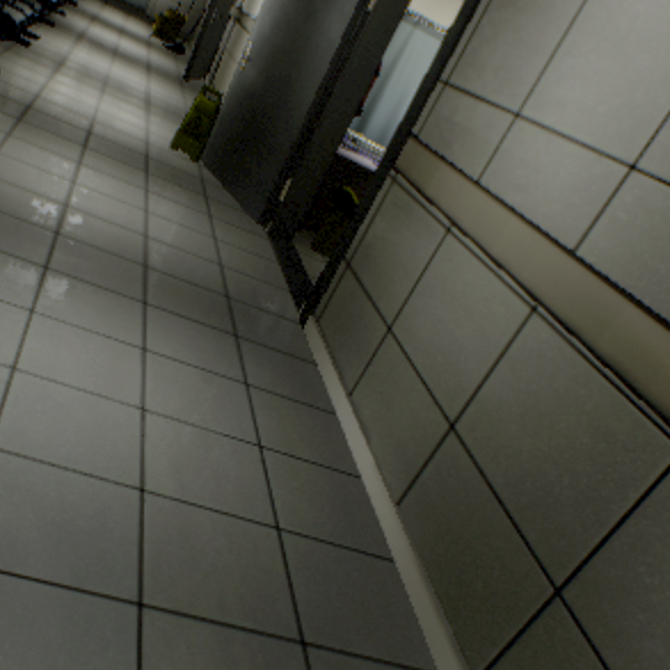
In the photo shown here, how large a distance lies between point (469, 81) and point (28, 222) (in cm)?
227

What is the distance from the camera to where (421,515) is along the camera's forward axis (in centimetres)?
266

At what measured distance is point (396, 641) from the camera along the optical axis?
2261 mm

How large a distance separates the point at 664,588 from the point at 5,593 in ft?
5.11

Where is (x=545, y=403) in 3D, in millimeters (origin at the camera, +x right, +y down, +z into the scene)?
(615, 226, 2333)

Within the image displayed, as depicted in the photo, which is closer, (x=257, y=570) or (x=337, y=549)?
(x=257, y=570)

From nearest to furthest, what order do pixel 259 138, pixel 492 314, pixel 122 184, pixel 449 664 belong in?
pixel 449 664 < pixel 492 314 < pixel 122 184 < pixel 259 138

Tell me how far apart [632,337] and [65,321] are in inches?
84.5

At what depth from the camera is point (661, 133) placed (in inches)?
92.9

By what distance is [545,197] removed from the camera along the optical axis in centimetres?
275

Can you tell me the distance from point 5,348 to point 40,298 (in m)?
0.53

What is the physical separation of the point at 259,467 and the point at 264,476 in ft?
0.18

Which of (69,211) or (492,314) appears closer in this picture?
(492,314)

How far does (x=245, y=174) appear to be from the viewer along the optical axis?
20.1 ft

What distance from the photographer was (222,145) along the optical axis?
6.55 meters

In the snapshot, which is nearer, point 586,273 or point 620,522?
point 620,522

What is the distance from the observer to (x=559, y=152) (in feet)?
9.11

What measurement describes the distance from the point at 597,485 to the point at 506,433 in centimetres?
44

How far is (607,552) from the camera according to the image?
1918mm

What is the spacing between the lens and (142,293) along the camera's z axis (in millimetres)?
3682

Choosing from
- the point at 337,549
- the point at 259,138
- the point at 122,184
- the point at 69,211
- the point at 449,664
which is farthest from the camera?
the point at 259,138

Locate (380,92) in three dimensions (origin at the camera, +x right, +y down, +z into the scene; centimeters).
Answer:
(39, -243, 809)

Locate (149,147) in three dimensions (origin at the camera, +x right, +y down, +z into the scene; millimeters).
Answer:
(-1679, -1620, 6548)
